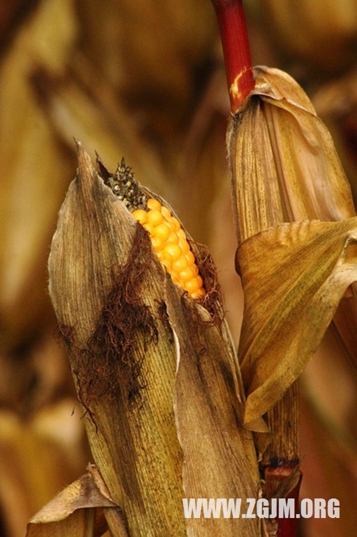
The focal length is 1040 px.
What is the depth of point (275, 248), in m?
0.434
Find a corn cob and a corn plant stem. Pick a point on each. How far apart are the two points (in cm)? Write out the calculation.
Corn cob: at (160, 231), depth ≈ 44.6 cm
Corn plant stem: at (283, 453), depth ≈ 44.5 cm
Difference across the image ≈ 10.9 cm
Depth difference = 44.6 − 44.5 = 0.1 cm
Total distance = √(difference across the image² + depth difference²) = √(10.9² + 0.1²) = 10.9 cm
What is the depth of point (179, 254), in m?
0.449
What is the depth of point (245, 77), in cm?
46.4
